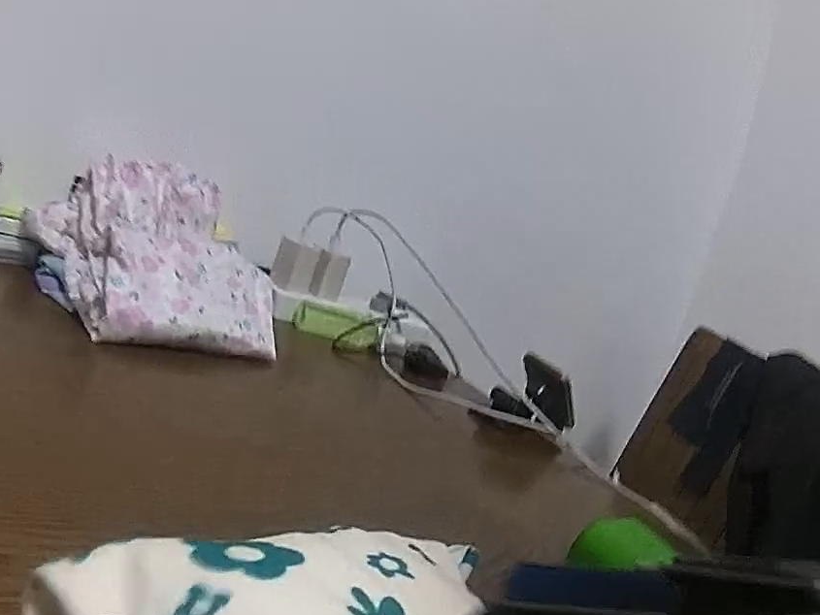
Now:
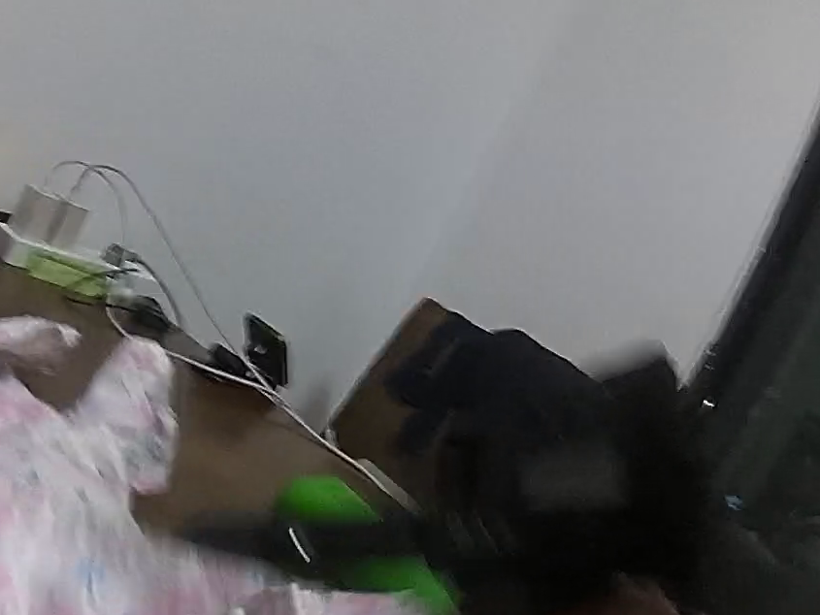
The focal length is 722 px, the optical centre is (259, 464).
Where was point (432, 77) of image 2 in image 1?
[670, 89]
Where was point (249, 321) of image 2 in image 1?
[529, 362]
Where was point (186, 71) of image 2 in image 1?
[427, 108]
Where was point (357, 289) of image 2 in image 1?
[631, 322]
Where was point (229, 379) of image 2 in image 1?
[512, 423]
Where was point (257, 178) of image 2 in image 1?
[517, 213]
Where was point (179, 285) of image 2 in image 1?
[453, 329]
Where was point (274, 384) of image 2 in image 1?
[558, 426]
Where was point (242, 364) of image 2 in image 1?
[523, 407]
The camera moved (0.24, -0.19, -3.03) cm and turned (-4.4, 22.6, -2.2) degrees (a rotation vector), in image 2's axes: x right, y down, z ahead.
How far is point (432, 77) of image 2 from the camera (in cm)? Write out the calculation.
Match in image 1: (670, 89)
Lens distortion: too large to triangulate
Estimated depth: about 112.4 cm
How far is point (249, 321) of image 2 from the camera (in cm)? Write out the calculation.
Match in image 1: (529, 362)
Lens distortion: too large to triangulate
Estimated depth: about 77.9 cm
